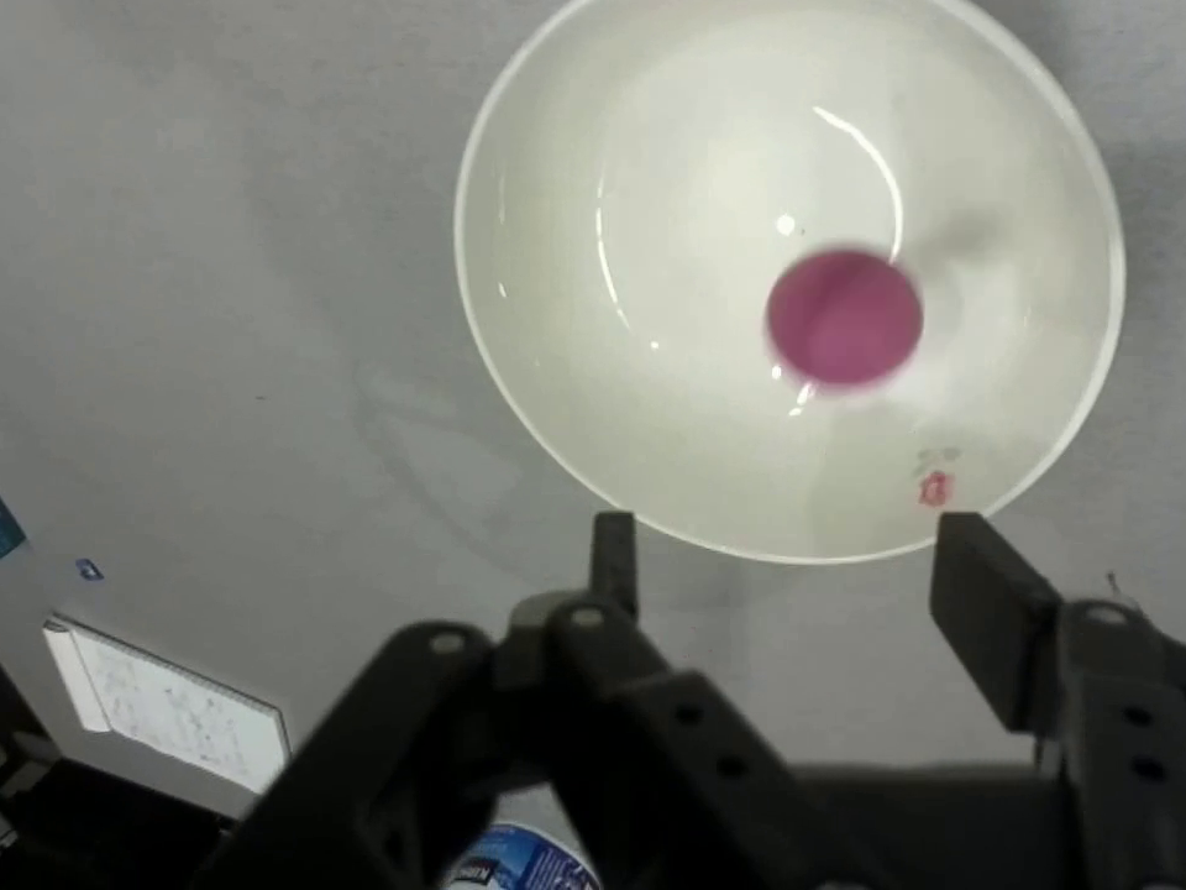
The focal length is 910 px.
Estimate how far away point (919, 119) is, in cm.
25.2
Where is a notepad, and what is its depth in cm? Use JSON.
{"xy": [140, 696], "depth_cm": 72.3}
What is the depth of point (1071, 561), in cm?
33.6
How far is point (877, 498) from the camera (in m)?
0.281
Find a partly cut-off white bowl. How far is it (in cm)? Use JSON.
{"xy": [722, 137], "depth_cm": 27.9}
